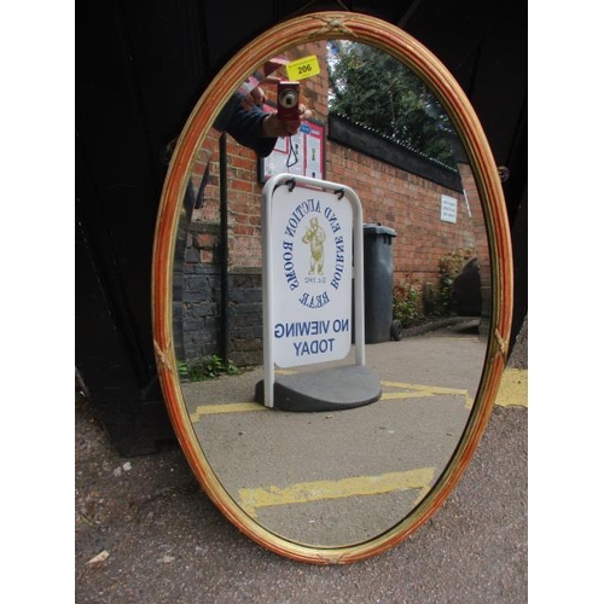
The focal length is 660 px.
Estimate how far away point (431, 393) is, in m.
1.007
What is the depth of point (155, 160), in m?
1.008
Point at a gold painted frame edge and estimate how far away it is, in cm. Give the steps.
Pixel: (494, 238)
Edges: (325, 562), (340, 11)
Span in pixels = √((340 - 325)² + (562 - 11)²) = 551 px
Actual span ≈ 77.2 cm
Distance from the camera = focal length × actual span / span in pixels = 660 × 77.2 / 551 = 92.5 cm
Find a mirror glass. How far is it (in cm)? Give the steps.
Pixel: (400, 300)
Edges: (313, 551), (347, 15)
Span in pixels = √((347 - 313)² + (551 - 15)²) = 537 px
Actual span ≈ 77.8 cm
Distance from the camera = focal length × actual span / span in pixels = 660 × 77.8 / 537 = 95.6 cm
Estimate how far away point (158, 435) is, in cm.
109.2
